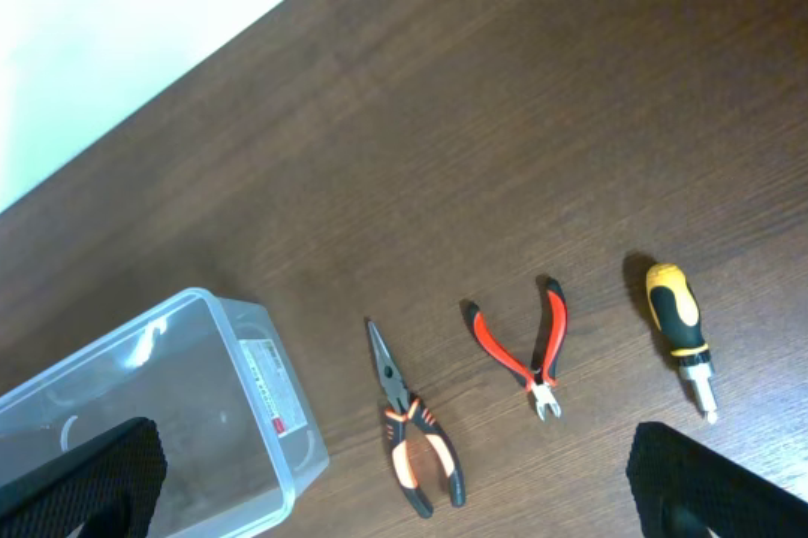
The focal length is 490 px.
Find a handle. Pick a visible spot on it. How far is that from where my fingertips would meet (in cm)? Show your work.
Where the fingertips would meet: pixel (394, 445), depth ≈ 9.5 cm
Handle: pixel (674, 305), depth ≈ 34.5 cm
Forward = object depth - fingertip depth = 34.5 - 9.5 = 25.0 cm
Right of the fingertips ≈ 20.0 cm
Down from the fingertips ≈ -0.7 cm
Distance = √(forward² + right² + down²) = √(25.0² + 20.0² + (-0.7)²) = 32.0 cm
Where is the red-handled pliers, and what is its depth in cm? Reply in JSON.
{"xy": [537, 378], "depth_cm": 38.6}
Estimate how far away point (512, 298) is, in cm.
40.3
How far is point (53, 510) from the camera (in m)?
0.066
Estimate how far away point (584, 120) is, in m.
0.401
